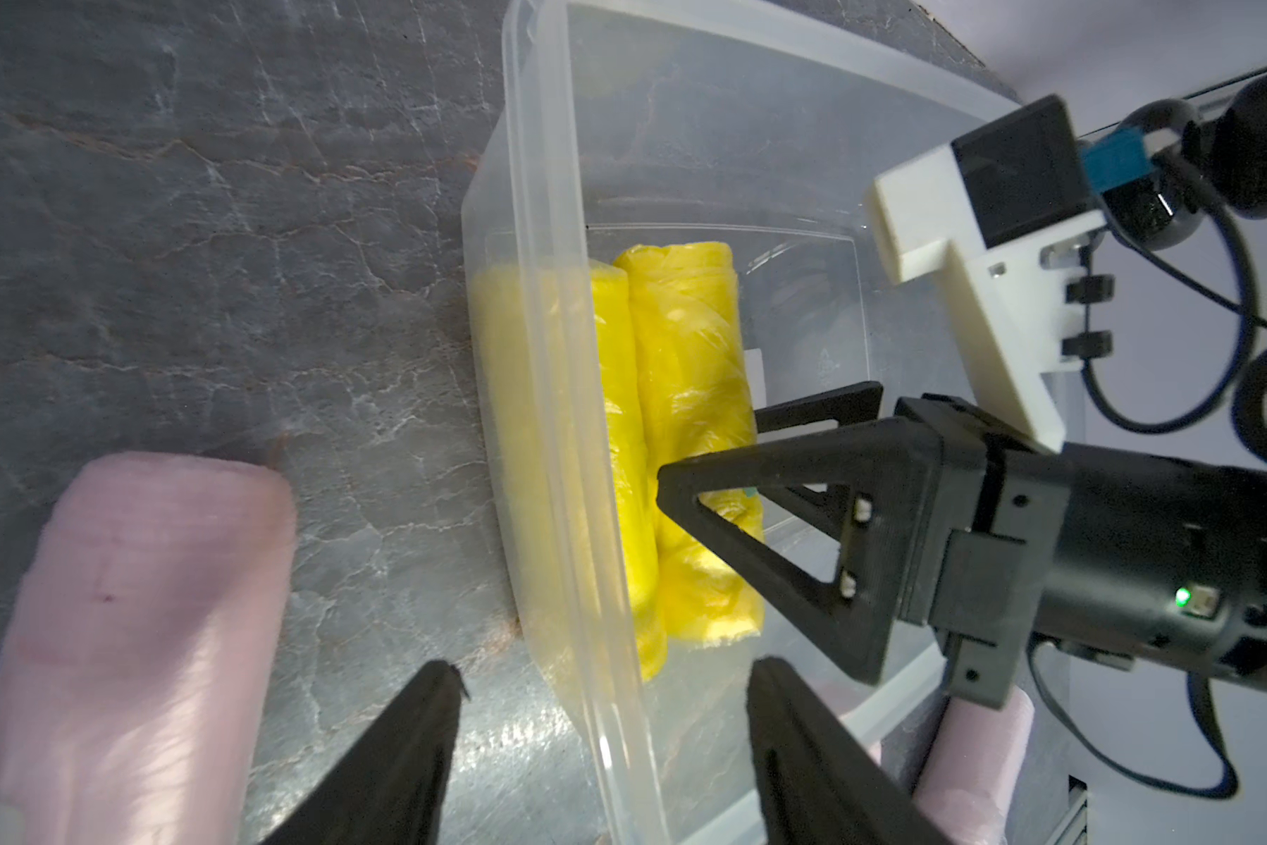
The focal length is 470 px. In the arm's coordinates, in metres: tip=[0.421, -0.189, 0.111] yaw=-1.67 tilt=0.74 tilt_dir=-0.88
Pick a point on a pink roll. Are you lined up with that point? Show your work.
Pink roll: pixel (964, 793)
Where the gripper would land if lowered vertically: (588, 679)
Error right in the image ≈ 0.338 m
Error up in the image ≈ -0.185 m
Image right, in the arm's axes = (cos(yaw), sin(yaw)) = (cos(-1.67), sin(-1.67)) = (-0.099, -0.995)
Image up, in the arm's axes = (-sin(yaw), cos(yaw)) = (0.995, -0.099)
Move = error right · image right + error up · image up = 0.338 · (-0.099, -0.995) + (-0.185) · (0.995, -0.099) = (-0.218, -0.318) m
New position = tip + move = (0.421, -0.189) + (-0.218, -0.318) = (0.203, -0.507) m
Distance to move = √((-0.218)² + (-0.318)²) = 0.386 m
Lined up (within 0.02 m)? 0.386 ≥ 0.02, so no
